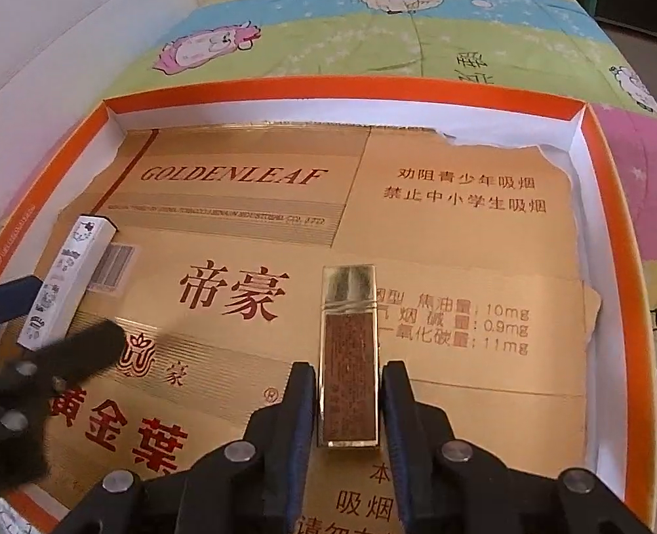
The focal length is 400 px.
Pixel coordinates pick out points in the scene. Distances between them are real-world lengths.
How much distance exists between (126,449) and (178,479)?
7.8 centimetres

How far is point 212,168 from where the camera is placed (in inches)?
8.32

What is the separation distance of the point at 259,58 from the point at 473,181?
21.6 centimetres

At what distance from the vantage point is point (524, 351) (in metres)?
0.127

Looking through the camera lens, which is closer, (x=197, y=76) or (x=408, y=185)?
(x=408, y=185)

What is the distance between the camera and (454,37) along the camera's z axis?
0.275 metres

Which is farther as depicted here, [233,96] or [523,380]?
[233,96]

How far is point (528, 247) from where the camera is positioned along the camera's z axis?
0.150 meters

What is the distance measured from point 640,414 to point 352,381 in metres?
0.089

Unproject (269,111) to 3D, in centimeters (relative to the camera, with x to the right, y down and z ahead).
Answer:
(-3.4, -8.9, 21.7)

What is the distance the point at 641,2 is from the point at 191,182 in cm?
225.8

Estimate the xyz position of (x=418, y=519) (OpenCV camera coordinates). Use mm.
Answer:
(16, 47, 62)

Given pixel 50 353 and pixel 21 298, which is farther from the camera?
pixel 21 298

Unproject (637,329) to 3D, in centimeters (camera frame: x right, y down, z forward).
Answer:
(9.6, 2.0, 9.8)

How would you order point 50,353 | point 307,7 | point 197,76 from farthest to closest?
1. point 307,7
2. point 197,76
3. point 50,353

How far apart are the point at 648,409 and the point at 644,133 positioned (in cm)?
19.9

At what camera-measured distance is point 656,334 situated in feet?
0.397

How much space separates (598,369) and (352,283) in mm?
95

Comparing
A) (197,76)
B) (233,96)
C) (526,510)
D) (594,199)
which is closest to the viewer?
(526,510)

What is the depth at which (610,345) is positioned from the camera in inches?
4.44

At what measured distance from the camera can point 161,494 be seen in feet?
0.223

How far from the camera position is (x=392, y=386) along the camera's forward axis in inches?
4.22

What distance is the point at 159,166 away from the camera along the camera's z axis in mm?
224
